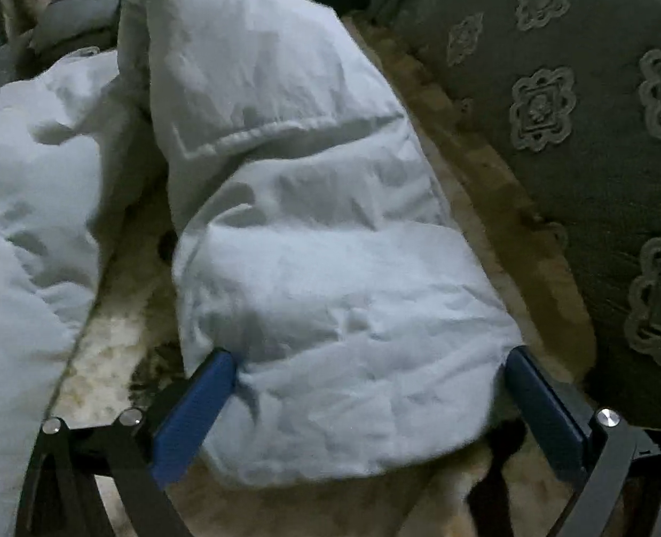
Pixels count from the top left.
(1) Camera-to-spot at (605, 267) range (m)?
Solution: 0.133
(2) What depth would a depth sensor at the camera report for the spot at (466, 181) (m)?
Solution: 0.232
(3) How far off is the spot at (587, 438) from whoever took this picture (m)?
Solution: 0.054
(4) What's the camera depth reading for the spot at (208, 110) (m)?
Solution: 0.141
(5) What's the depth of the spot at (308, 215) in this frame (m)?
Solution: 0.141
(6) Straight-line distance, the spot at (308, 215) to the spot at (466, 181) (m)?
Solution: 0.153
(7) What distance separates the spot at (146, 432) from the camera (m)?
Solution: 0.069
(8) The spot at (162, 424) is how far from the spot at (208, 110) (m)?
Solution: 0.137
